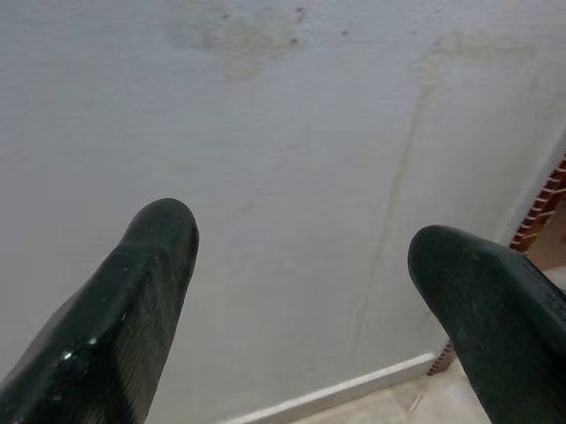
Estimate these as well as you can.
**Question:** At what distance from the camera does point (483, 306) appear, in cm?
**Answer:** Close to 7.4 cm.

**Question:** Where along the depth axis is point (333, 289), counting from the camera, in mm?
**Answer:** Roughly 591 mm from the viewpoint.

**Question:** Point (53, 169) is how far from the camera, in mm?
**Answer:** Roughly 324 mm from the viewpoint.

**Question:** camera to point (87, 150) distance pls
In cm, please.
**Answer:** 32.7 cm, roughly.

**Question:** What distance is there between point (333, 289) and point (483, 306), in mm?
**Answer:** That's roughly 531 mm.

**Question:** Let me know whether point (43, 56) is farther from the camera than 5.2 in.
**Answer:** Yes.

